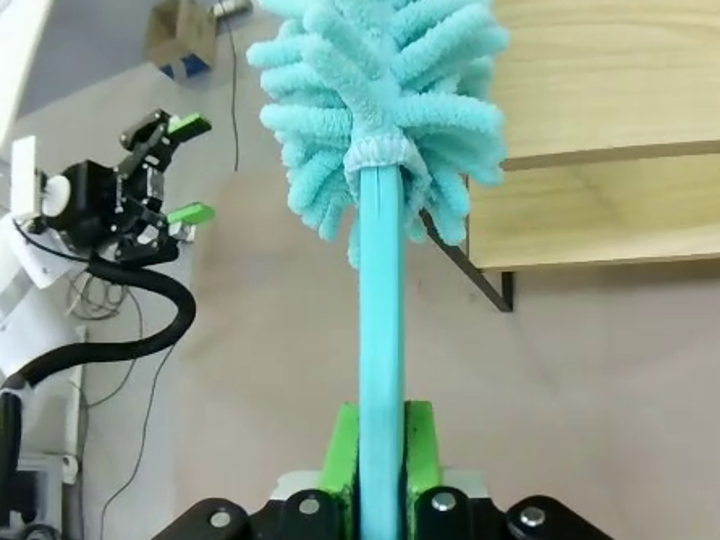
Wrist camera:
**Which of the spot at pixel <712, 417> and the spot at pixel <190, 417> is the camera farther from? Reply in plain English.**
The spot at pixel <190, 417>, it's more distant.

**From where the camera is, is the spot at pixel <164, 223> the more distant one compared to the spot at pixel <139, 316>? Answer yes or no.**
No

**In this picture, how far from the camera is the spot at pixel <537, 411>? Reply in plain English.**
21.3 inches.

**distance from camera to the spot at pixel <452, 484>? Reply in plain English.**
Its depth is about 4.4 inches.

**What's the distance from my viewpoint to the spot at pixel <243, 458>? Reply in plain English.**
I'd say 25.8 inches.

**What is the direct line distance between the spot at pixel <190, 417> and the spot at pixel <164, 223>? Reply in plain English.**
About 12.2 inches.

